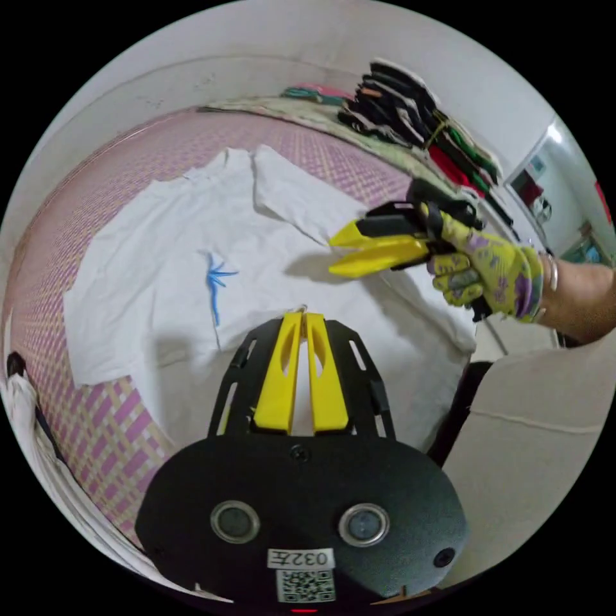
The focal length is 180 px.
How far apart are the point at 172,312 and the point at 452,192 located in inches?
32.22

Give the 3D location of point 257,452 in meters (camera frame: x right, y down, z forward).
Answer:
(-0.016, 0.043, 0.045)

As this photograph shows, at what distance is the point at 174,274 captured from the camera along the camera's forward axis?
0.186 meters

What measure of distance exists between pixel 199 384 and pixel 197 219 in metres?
0.239

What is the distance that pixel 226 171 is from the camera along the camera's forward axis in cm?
29.1

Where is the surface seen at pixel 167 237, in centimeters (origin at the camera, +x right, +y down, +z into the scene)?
(-20.9, -11.3, 20.4)

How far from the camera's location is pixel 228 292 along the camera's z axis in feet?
0.614

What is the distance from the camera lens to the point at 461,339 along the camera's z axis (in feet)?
0.739

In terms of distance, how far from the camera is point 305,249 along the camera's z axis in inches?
8.89

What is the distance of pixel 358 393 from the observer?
7.1cm

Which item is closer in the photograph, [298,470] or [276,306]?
[298,470]

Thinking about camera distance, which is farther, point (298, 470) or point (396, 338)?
point (396, 338)

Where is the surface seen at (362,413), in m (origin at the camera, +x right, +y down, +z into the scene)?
(0.021, 0.039, 0.063)

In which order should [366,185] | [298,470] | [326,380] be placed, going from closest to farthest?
1. [298,470]
2. [326,380]
3. [366,185]

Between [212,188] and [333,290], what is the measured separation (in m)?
0.299

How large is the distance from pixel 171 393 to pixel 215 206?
0.907ft

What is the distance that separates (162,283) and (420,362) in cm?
34.0

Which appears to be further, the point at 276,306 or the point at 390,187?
the point at 390,187

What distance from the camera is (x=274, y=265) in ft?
0.687

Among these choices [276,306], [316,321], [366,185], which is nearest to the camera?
[316,321]

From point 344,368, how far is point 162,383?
0.186m

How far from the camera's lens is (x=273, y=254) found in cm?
21.4

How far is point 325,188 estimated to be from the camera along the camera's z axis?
11.28 inches
